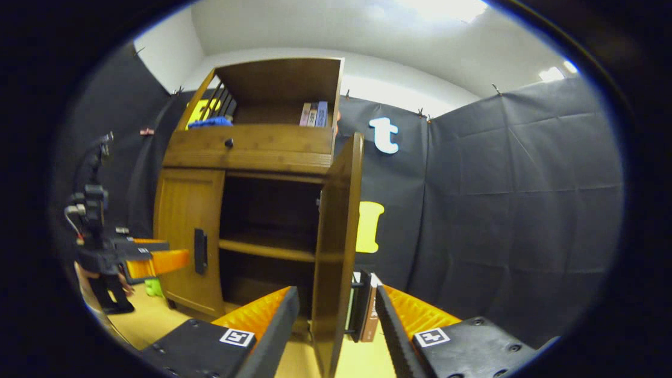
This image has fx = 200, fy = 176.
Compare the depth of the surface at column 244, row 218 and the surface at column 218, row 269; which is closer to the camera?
the surface at column 218, row 269
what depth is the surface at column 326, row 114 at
76.3 centimeters
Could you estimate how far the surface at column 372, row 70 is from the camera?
163.6 centimeters
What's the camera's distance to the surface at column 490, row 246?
59.5 centimeters
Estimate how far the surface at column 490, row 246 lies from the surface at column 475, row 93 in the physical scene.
254.2 centimeters
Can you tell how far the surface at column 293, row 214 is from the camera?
81.3 centimeters
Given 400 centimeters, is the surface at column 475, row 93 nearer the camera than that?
yep
